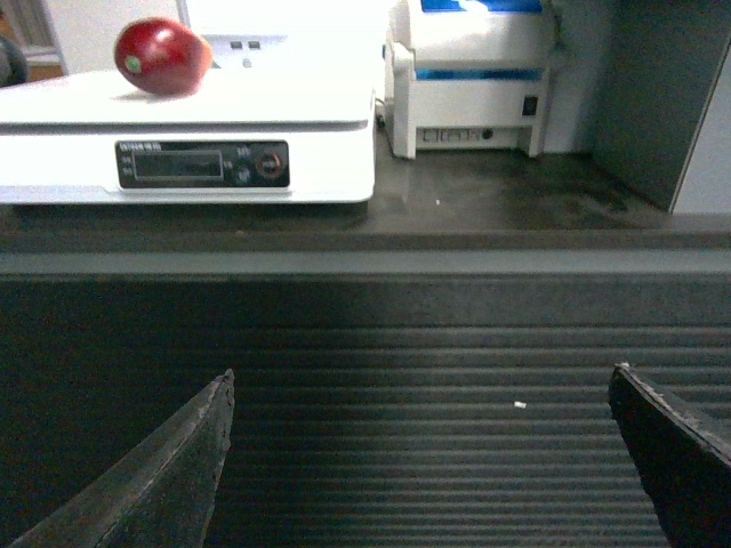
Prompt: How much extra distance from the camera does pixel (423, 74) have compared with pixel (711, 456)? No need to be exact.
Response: Roughly 410 millimetres.

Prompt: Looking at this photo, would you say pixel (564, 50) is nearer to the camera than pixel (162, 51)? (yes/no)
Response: No.

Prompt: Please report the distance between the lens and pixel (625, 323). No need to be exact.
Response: Roughly 391 millimetres.

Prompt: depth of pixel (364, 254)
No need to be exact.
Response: Roughly 360 millimetres.

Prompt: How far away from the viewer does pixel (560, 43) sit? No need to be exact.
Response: Roughly 473 millimetres.

